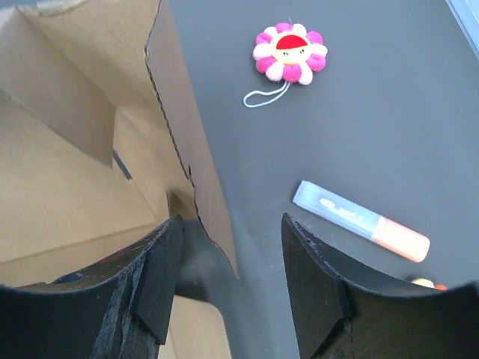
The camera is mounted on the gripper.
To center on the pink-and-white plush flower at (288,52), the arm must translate right.
